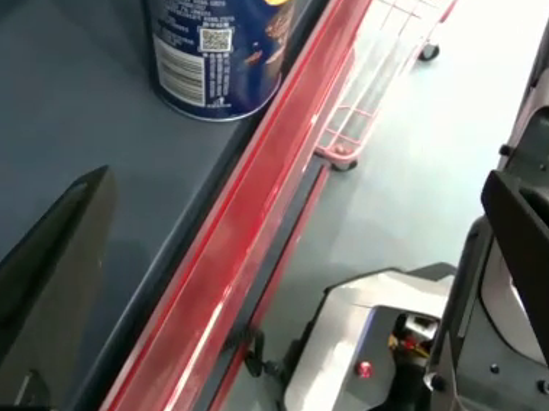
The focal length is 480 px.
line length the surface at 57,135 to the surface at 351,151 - 1.12 m
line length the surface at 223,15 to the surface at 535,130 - 0.33 m
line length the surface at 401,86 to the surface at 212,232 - 1.37 m
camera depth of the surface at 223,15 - 0.18 m
